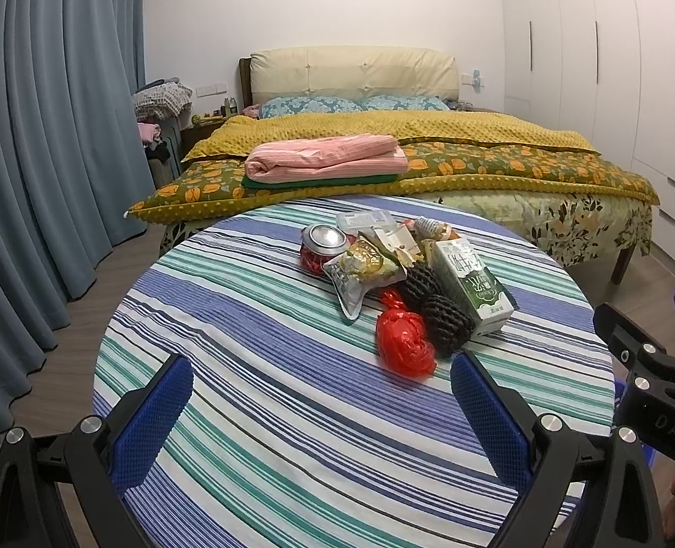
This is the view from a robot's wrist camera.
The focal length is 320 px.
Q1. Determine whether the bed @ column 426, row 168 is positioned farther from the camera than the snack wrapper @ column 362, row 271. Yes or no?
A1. Yes

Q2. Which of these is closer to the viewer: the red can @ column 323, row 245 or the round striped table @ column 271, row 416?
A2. I'd say the round striped table.

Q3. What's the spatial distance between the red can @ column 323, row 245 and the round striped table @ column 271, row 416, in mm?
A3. roughly 222 mm

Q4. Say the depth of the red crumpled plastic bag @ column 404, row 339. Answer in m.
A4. It's 0.283 m away.

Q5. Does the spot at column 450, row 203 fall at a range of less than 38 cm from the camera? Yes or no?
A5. No

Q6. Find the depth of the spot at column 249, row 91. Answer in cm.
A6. Its depth is about 211.2 cm.

